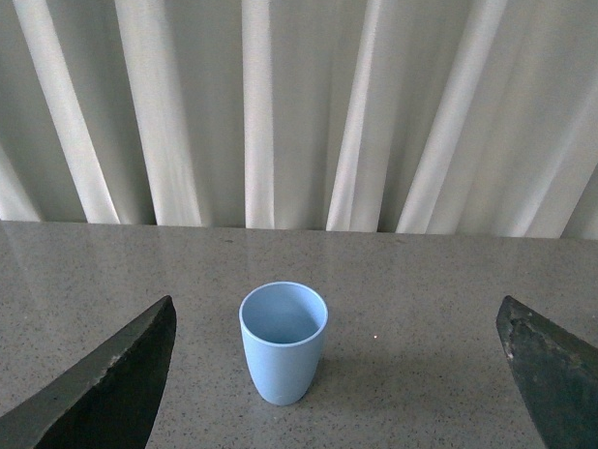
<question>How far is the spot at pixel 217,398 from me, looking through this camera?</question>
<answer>Around 0.384 meters.</answer>
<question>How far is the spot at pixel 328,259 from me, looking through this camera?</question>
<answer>Around 0.586 meters.</answer>
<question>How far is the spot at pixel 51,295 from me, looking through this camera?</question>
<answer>Around 0.506 meters.</answer>
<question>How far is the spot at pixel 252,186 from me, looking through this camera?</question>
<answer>Around 0.609 meters.</answer>
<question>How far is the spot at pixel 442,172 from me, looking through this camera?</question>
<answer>Around 0.576 meters.</answer>
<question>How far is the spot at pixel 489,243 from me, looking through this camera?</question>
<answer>Around 0.638 meters.</answer>
